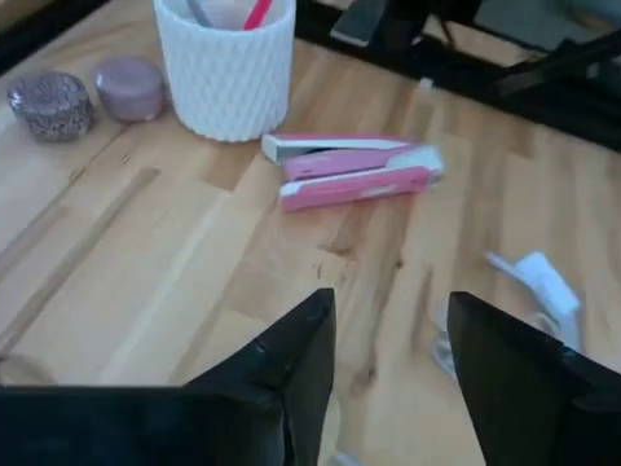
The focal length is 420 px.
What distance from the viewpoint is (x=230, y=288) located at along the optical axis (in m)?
0.342

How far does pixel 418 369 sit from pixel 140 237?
25.1cm

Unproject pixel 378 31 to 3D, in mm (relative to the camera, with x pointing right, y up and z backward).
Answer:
(91, 267, -551)

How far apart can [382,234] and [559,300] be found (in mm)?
169

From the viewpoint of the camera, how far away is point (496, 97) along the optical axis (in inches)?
20.81

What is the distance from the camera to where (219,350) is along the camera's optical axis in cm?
31.2

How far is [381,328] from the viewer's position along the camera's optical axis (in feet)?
1.109

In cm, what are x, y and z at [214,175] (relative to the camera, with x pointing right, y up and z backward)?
(-9.1, 5.5, -40.7)

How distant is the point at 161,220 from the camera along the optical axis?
1.217ft

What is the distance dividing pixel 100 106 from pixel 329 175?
0.248m

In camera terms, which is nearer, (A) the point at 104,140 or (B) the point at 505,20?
(A) the point at 104,140

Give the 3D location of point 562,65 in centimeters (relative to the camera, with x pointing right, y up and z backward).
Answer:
(29.3, 19.5, -46.5)

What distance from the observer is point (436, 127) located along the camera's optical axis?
1.636ft

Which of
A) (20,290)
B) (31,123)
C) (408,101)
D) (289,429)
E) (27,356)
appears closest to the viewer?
(289,429)

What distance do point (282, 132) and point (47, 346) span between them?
0.286m

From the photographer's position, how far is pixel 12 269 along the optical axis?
1.078 feet

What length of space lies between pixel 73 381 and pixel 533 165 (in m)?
0.503

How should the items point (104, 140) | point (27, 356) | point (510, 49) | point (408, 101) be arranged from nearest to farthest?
point (27, 356) < point (104, 140) < point (408, 101) < point (510, 49)

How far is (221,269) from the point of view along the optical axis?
1.150 ft

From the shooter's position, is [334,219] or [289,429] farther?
[334,219]

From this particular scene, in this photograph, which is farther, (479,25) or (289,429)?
(479,25)

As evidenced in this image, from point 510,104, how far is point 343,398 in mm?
435

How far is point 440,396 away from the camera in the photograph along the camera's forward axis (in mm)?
311
